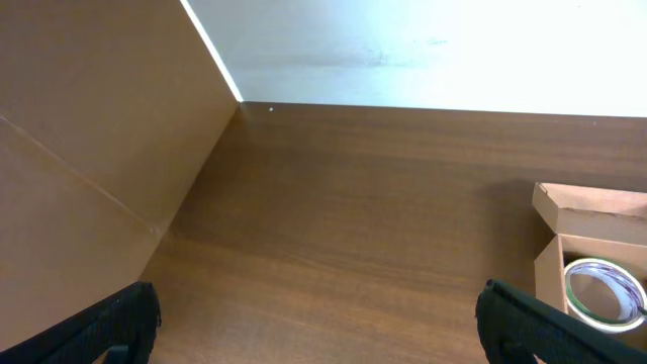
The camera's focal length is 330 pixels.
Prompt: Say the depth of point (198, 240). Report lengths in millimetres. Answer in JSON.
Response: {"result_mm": 690}

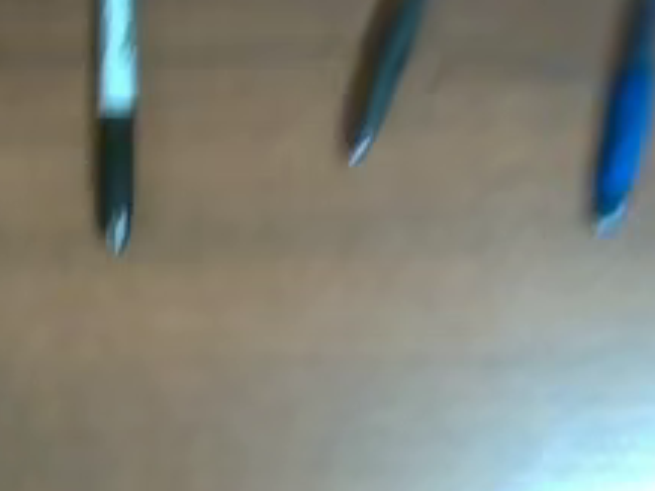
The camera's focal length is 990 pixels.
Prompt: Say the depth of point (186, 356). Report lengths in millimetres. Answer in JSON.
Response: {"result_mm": 369}

